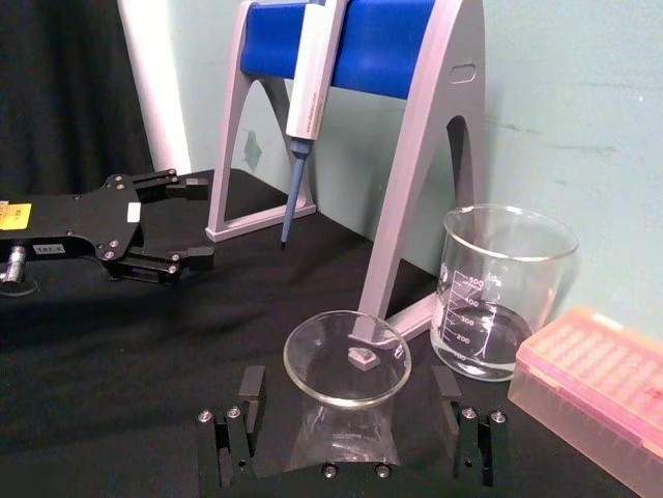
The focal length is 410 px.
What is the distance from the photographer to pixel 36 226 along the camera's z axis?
0.28 metres

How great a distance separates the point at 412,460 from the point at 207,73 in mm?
778

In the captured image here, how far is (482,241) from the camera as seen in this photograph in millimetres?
349

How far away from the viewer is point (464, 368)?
327 mm

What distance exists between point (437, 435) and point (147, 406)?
0.21 m

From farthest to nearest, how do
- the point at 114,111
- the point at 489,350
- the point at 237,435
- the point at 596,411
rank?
the point at 114,111, the point at 489,350, the point at 596,411, the point at 237,435

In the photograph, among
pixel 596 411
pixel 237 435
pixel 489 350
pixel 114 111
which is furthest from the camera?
pixel 114 111

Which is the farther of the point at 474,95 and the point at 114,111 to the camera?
the point at 114,111

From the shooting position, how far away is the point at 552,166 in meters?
0.33

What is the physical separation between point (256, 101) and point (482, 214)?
0.48 m

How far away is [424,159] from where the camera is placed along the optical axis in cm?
28.4

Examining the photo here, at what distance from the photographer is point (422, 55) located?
0.877 ft

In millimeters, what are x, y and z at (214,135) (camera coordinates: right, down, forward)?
(-243, -242, 867)

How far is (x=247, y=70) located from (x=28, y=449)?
1.306 feet

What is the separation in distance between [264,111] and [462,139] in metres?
0.45

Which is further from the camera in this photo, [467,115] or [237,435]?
[467,115]

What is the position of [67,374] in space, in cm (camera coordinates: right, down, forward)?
(-21.2, 10.1, 32.8)

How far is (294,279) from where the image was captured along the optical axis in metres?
0.45

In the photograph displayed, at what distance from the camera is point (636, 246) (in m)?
0.29

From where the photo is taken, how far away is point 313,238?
0.55 metres

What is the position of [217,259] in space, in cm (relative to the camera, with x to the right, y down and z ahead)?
(-13.4, 1.3, 48.7)

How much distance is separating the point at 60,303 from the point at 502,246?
1.401 ft
